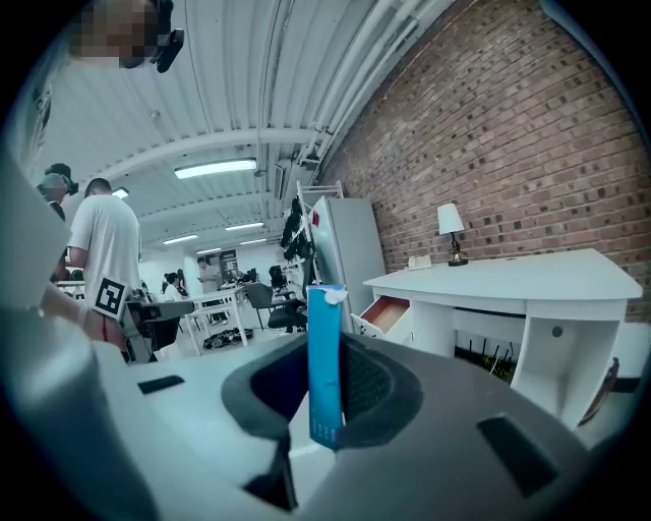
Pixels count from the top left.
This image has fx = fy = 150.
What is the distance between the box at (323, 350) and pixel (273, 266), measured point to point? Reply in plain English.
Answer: Roughly 181.2 inches.
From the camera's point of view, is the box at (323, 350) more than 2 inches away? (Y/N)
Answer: Y
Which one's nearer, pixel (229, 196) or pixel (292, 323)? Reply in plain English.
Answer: That's pixel (292, 323).
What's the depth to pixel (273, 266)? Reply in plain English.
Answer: 173.8 inches from the camera.
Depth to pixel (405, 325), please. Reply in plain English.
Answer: Close to 27.3 inches.
